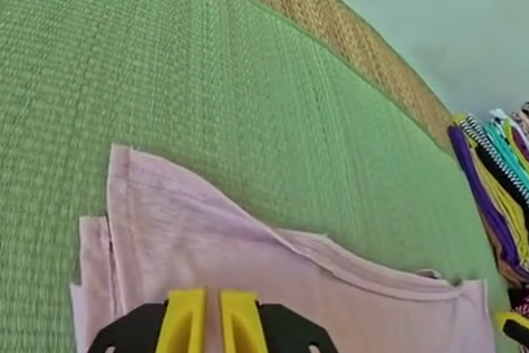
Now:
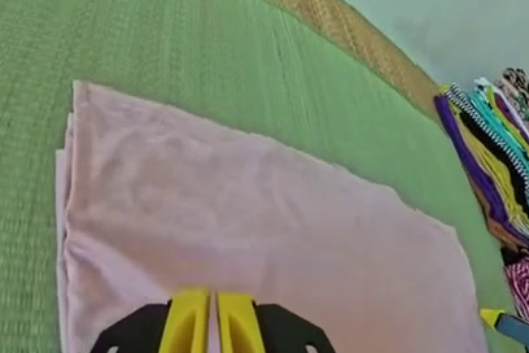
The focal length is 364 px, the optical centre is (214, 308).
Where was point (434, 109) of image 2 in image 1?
[449, 141]
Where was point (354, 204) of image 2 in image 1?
[394, 286]
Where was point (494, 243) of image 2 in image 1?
[503, 283]
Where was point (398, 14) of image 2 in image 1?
[419, 38]
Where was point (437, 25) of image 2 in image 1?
[457, 51]
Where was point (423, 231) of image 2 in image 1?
[450, 299]
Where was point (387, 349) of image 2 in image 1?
out of view
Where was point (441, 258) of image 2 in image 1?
[464, 325]
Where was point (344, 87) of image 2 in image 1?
[376, 131]
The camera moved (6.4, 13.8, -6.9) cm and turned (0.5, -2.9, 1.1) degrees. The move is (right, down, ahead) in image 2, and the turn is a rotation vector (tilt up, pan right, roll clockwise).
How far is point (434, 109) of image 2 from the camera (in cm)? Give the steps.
In image 1: (449, 141)
Lens distortion: too large to triangulate
Depth by eye ≈ 112.8 cm
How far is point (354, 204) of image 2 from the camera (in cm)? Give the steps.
In image 1: (394, 286)
Lens distortion: too large to triangulate
Depth by eye ≈ 56.7 cm
